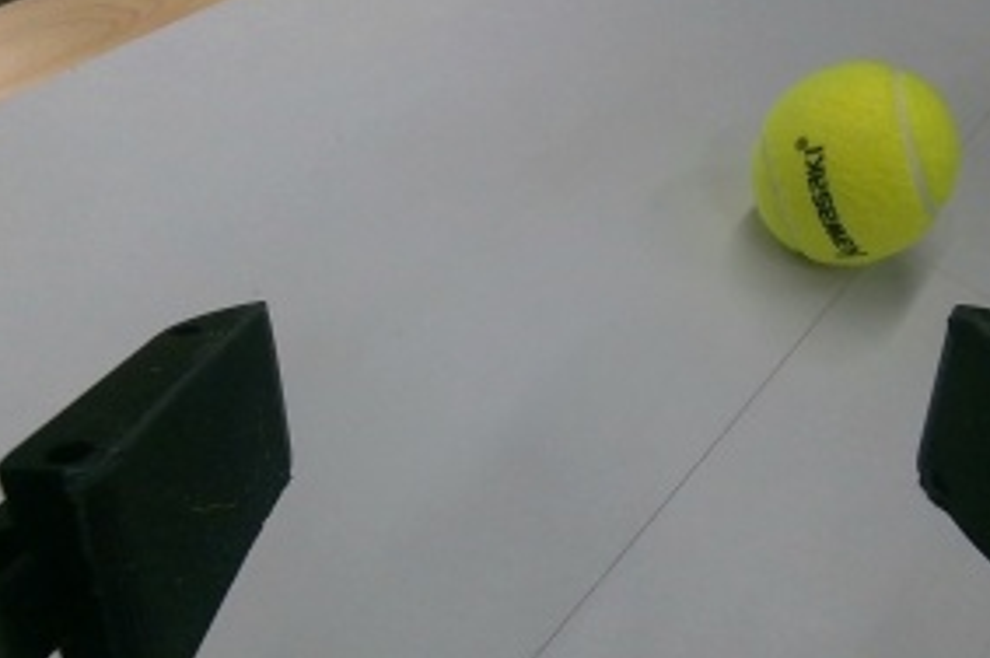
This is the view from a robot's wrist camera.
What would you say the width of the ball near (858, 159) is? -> roughly 6.4 centimeters
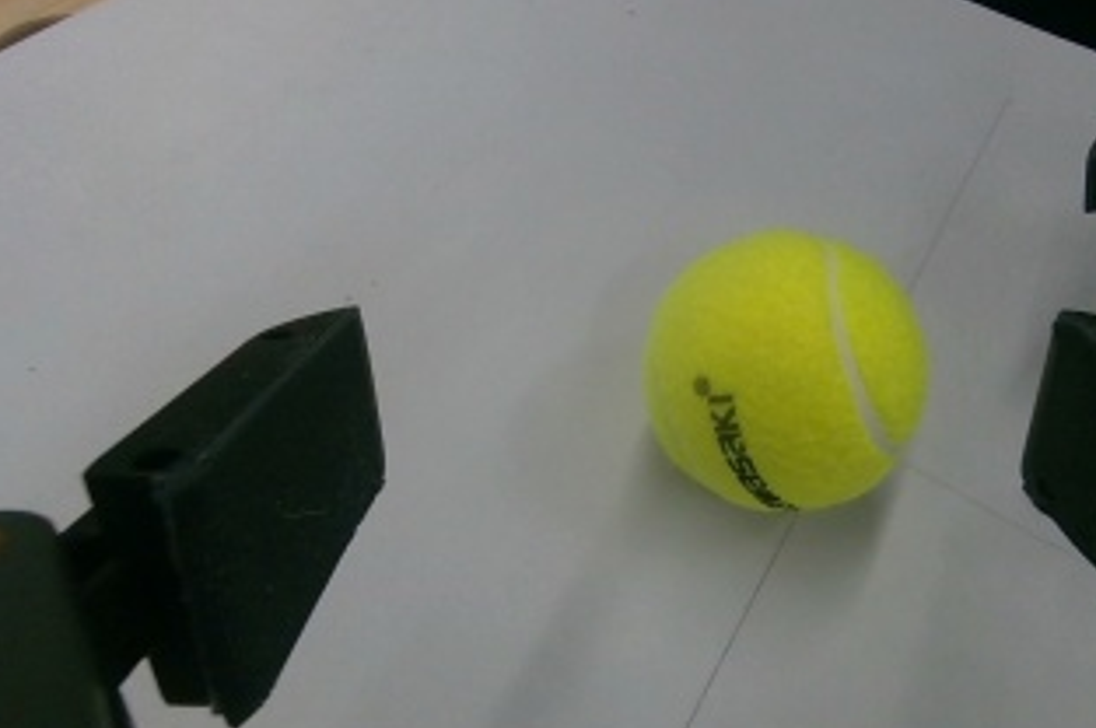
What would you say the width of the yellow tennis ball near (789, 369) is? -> roughly 6.1 centimeters
